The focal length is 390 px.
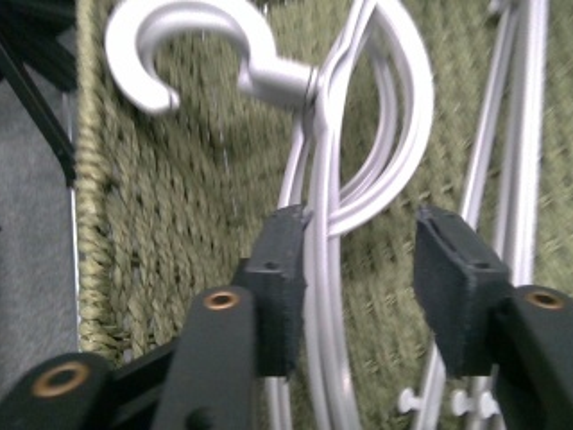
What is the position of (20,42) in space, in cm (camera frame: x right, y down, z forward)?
(-64.8, -42.4, 100.0)

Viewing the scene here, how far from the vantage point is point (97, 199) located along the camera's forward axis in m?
0.118

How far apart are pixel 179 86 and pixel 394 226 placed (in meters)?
0.143

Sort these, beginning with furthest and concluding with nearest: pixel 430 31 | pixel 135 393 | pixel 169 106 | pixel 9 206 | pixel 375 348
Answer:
pixel 9 206, pixel 430 31, pixel 375 348, pixel 169 106, pixel 135 393

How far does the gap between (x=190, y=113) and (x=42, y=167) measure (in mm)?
1058

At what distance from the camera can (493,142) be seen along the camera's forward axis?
206mm

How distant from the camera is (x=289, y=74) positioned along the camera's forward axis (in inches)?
6.31

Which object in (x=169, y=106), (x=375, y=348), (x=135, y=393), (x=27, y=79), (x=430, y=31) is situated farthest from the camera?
(x=27, y=79)

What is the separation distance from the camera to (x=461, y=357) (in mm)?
74

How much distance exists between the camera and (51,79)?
43.63 inches

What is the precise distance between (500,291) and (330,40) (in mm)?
226

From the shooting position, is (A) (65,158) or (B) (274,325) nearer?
(B) (274,325)

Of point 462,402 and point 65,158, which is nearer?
point 462,402

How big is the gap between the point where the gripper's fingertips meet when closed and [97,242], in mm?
73

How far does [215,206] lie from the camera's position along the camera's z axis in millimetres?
219

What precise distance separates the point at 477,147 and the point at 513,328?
16.8 cm

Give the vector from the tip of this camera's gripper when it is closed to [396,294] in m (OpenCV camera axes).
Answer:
(0.036, 0.035, 0.084)

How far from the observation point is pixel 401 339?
18.7 centimetres

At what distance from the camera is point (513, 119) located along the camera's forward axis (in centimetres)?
20.7

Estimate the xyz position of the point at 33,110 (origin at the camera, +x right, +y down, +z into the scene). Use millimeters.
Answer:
(-623, -259, 1007)

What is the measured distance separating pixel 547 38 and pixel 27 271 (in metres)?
1.131

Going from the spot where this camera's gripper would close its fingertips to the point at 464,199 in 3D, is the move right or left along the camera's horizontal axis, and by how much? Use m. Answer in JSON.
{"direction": "right", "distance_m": 0.074}

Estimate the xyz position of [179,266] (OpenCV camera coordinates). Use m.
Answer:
(-0.041, 0.020, 0.156)

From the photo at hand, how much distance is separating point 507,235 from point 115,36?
0.197m

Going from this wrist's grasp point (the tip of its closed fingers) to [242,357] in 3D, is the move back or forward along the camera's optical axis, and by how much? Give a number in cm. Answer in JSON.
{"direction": "back", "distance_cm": 5.4}

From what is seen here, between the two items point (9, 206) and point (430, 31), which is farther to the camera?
point (9, 206)

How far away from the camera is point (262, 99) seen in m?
0.172
